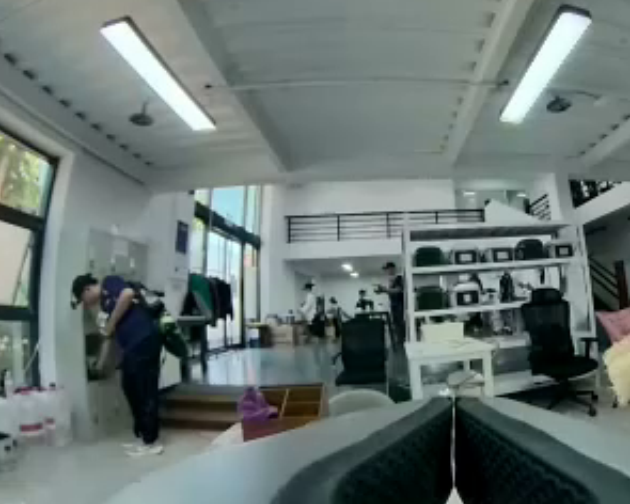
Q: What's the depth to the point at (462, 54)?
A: 1.97 metres
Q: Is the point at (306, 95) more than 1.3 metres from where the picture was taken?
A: Yes
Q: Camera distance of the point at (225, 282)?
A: 5.50 metres
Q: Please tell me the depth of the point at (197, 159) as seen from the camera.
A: 4.09 metres
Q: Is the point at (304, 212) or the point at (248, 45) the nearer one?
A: The point at (248, 45)
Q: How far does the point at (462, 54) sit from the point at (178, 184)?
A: 3.55 metres
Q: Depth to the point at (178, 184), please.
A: 4.18 metres
